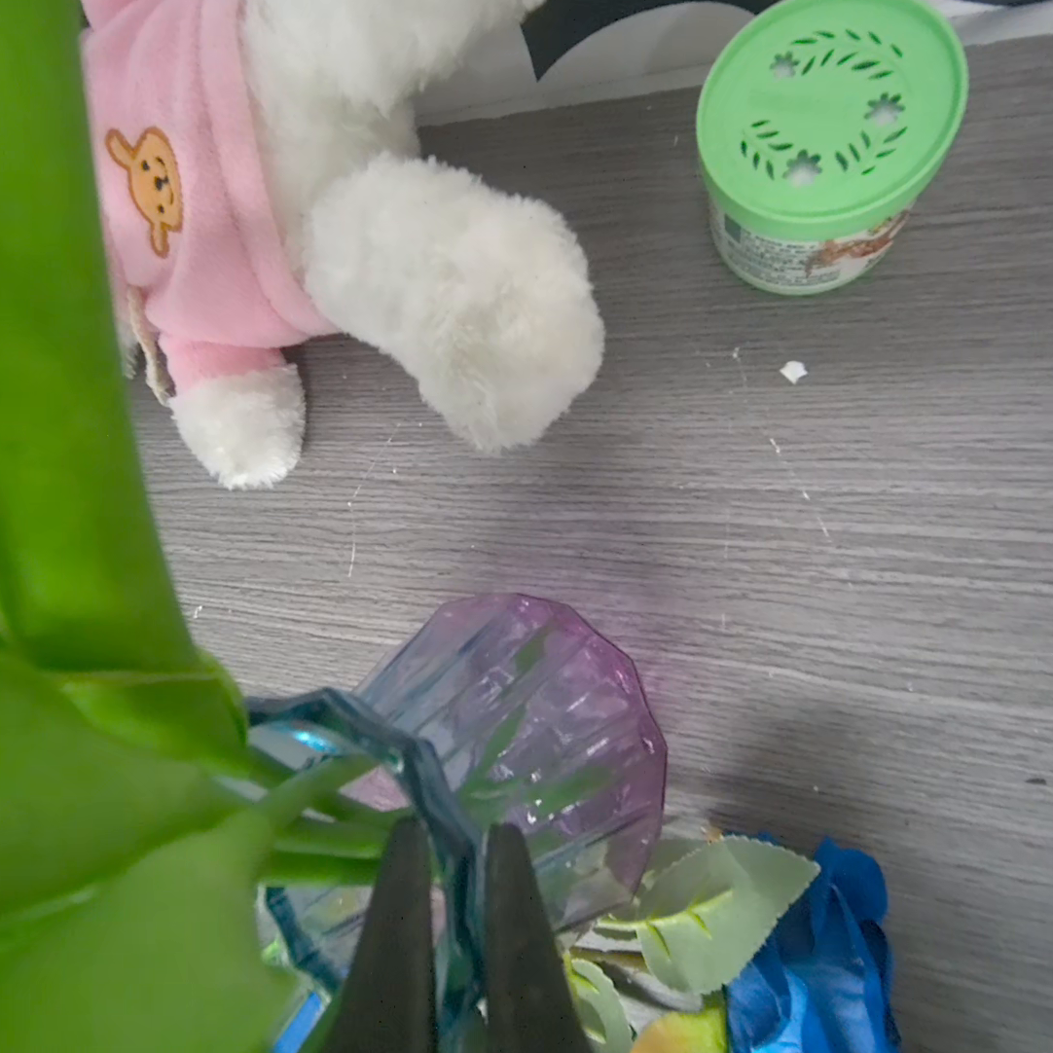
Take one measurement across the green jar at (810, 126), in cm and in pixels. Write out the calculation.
Actual size: about 6.7 cm
Edges: (714, 66), (918, 194)
Apparent size = sqrt((918 - 714)^2 + (194 - 66)^2) = 241 px
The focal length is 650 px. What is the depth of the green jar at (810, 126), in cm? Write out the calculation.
Distance = focal length * actual size / apparent size = 650 * 6.7 / 241 = 18.1 cm
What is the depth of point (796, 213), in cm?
18.2
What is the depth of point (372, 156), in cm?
21.2
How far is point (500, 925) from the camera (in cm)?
7.1
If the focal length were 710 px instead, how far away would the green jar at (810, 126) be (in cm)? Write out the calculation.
Distance = focal length * actual size / apparent size = 710 * 6.7 / 241 = 19.7 cm
